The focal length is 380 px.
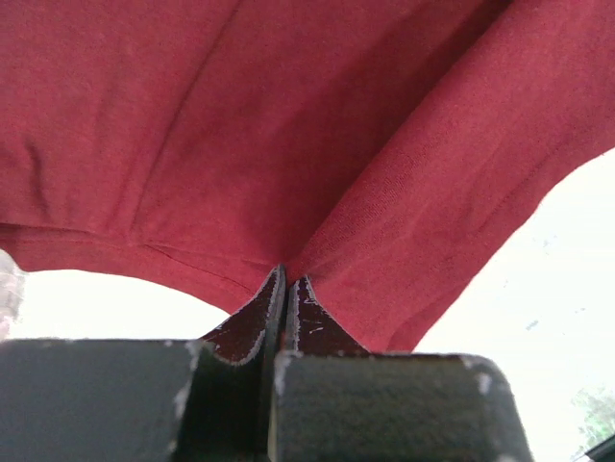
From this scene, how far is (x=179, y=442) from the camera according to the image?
0.108ft

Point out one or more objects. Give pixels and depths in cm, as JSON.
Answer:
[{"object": "cloth", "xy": [289, 125], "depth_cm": 17.9}]

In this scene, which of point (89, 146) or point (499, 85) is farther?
point (89, 146)

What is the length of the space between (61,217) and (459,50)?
205 millimetres

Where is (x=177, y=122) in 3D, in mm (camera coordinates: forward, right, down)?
(177, -61, -52)

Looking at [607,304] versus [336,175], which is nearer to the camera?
[336,175]

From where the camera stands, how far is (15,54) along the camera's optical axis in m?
0.16

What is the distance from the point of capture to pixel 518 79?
150 millimetres

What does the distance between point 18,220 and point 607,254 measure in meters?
0.33

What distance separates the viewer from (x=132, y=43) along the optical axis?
159 millimetres

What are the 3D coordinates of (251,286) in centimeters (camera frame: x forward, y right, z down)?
(22.3, -3.2, 3.1)

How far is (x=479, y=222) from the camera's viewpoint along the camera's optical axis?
0.20 metres

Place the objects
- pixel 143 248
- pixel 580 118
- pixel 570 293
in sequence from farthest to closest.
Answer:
pixel 570 293 > pixel 143 248 > pixel 580 118

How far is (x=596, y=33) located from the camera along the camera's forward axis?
0.15 meters

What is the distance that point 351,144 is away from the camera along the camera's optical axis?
7.15 inches

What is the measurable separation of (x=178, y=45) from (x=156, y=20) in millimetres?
12

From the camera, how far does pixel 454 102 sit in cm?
14.1

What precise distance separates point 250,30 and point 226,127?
0.04m
